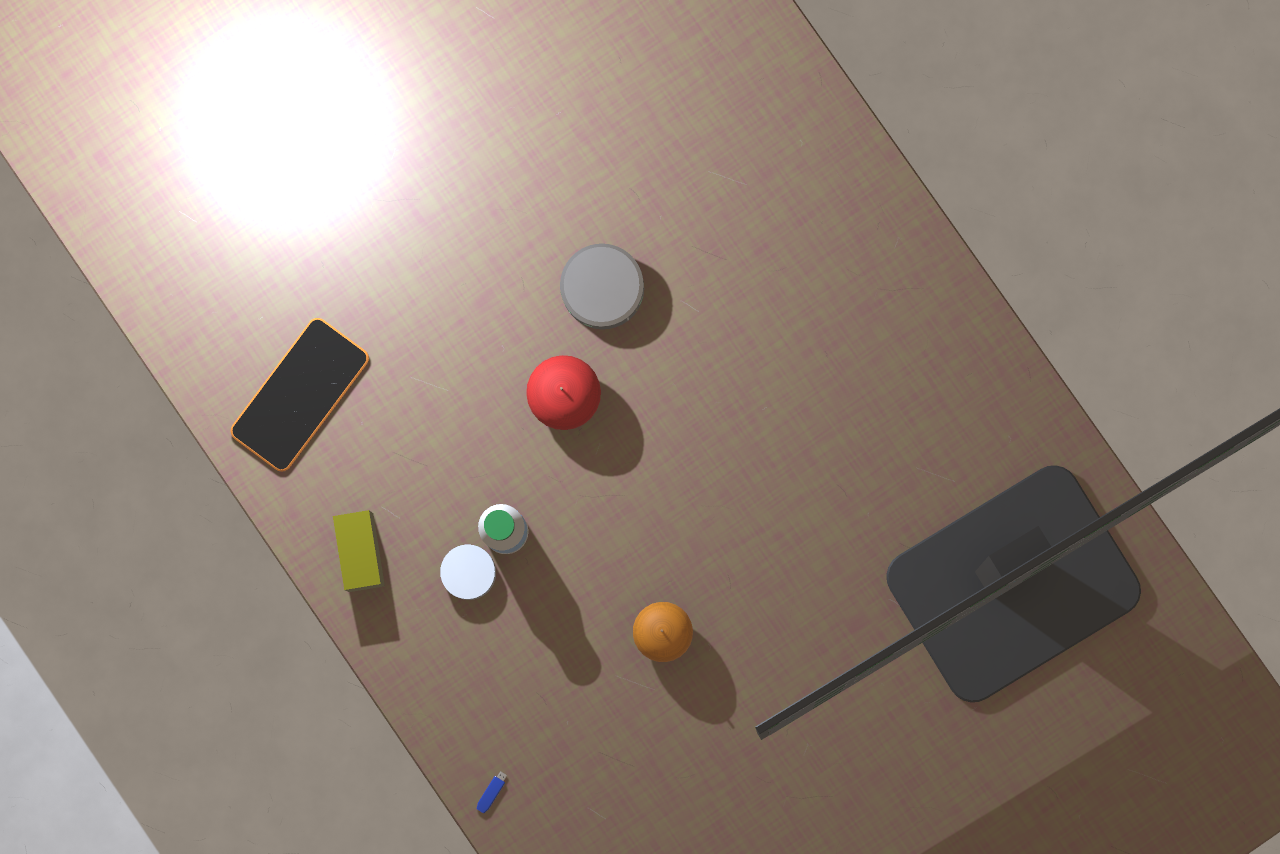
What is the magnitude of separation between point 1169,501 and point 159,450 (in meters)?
1.203

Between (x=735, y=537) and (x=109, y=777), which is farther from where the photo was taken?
(x=109, y=777)

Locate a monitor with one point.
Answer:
(1028, 606)

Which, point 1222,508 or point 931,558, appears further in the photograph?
point 1222,508

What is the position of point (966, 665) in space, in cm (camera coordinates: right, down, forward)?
(33.0, 24.1, 403.1)

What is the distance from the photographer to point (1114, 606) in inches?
158.70

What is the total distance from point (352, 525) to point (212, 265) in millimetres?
314

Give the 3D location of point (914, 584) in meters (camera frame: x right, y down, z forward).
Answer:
(0.278, 0.160, 4.040)

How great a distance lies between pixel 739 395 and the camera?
4074 millimetres

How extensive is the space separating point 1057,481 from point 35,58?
3.741 ft

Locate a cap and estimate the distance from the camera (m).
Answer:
[468,572], 4.046 m

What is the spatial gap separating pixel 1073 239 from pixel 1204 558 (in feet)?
1.344

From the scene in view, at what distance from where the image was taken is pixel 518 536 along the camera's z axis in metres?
3.990

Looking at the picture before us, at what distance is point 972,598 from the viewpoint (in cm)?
359.0

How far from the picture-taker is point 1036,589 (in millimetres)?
4035

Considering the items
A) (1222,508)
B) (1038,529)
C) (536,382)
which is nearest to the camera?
(1038,529)

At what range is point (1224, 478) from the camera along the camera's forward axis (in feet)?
15.483

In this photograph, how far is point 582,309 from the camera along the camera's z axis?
13.295 feet

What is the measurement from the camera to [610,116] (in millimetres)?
4105
